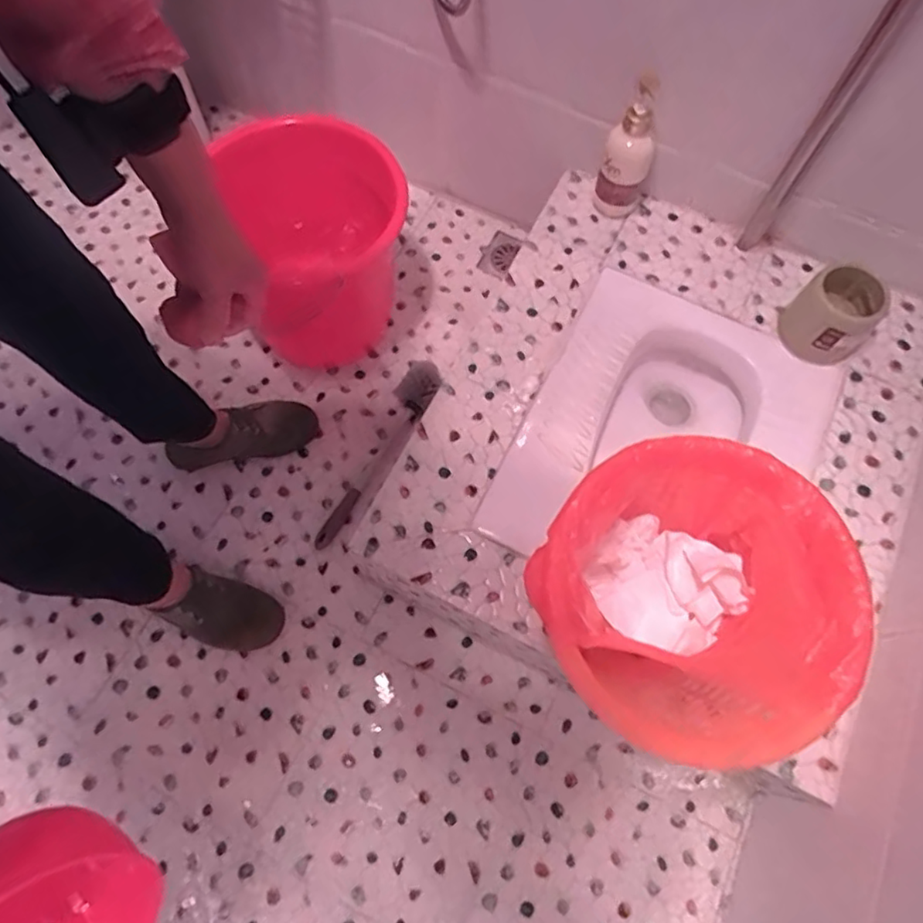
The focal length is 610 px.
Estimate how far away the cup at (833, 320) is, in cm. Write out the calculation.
Edges: (873, 274), (795, 356)
Real span: about 16.8 cm
Apparent span = sqrt((873 - 795)^2 + (356 - 274)^2) = 113 px
Depth = focal length * real span / apparent span = 610 * 16.8 / 113 = 90.7 cm
